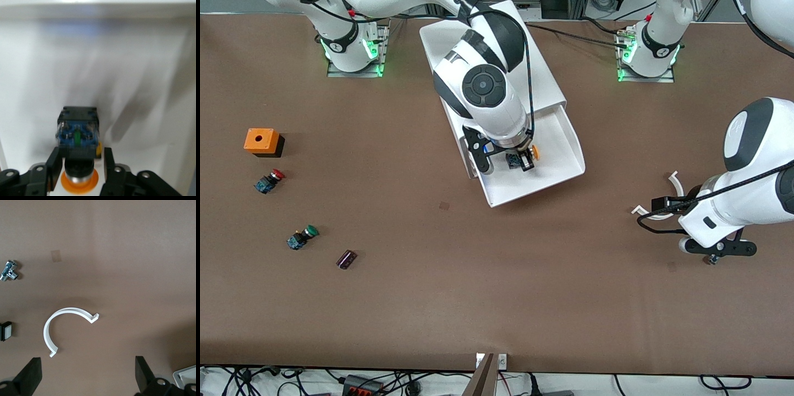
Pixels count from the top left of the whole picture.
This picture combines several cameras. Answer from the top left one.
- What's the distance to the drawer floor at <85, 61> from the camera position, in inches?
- Around 5.4in.
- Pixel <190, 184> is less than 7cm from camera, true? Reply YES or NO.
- NO.
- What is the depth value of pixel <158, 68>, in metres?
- I'd estimate 0.141m.
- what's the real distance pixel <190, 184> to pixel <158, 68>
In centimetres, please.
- Roughly 9.4cm.
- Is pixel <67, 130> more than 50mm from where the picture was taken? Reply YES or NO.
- YES.
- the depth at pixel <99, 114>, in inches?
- Roughly 6.3in from the viewpoint.
